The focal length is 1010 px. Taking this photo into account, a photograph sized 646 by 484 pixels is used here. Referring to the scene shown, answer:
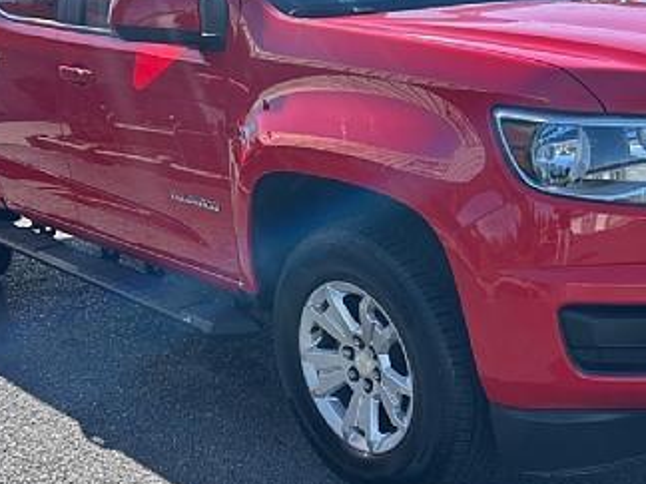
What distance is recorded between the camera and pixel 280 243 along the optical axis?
339 centimetres

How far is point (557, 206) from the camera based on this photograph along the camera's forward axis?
2.42 metres

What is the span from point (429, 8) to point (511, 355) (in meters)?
1.38

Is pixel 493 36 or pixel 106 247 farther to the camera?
pixel 106 247

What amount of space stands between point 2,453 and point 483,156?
2221 mm

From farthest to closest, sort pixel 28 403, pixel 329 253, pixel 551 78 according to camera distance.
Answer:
pixel 28 403
pixel 329 253
pixel 551 78

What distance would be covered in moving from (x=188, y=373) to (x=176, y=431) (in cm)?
59

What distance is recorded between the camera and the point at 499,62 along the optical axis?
99.6 inches

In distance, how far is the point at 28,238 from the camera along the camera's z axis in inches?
198

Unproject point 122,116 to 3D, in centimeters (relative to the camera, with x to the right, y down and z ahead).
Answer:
(-75, -47, 387)

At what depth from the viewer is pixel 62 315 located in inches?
208

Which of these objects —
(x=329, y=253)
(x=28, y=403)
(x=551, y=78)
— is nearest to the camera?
(x=551, y=78)

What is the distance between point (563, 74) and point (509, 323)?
2.08 ft

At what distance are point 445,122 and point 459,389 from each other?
0.74 m

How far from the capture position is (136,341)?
4.83 metres

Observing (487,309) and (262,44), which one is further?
(262,44)

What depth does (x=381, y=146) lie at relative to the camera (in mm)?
2772

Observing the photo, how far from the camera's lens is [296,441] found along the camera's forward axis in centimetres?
368

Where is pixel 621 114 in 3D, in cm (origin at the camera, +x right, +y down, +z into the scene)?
(71, -31, 238)

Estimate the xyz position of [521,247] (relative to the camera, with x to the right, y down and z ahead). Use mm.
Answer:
(491, 15, 2471)

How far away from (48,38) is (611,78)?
2.66 meters

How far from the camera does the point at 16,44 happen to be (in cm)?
453

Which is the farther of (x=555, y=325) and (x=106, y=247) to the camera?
(x=106, y=247)
